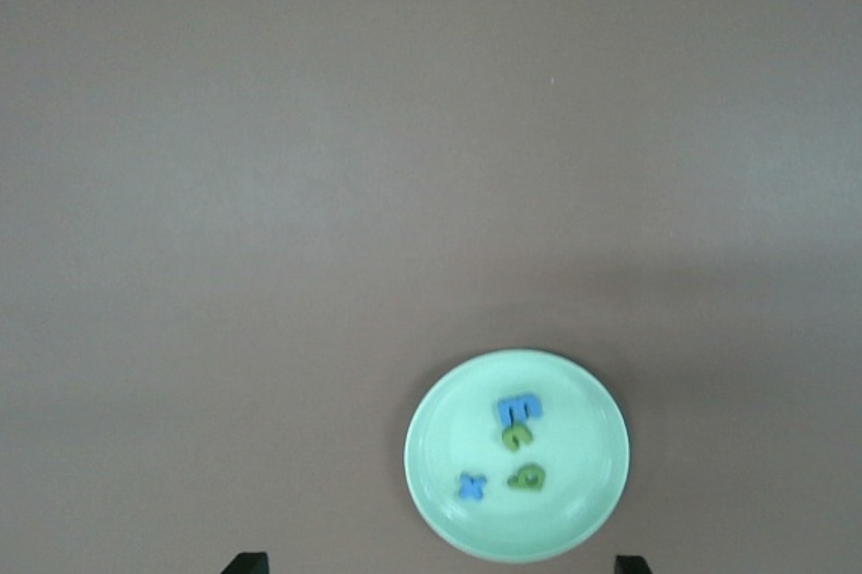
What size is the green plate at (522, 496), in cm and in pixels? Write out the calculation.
Physical size ≈ 20.0 cm
Opposite edges: (404, 455), (629, 455)
Size in the image = 629 − 404 = 225 px
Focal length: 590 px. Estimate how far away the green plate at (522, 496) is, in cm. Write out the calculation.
Depth = focal length × physical size ÷ size in the image = 590 × 20.0 ÷ 225 = 52.4 cm
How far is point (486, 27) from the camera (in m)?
0.462
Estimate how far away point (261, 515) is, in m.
0.559
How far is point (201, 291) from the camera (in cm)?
50.7
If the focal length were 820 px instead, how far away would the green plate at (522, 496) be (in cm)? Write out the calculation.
Depth = focal length × physical size ÷ size in the image = 820 × 20.0 ÷ 225 = 72.9 cm
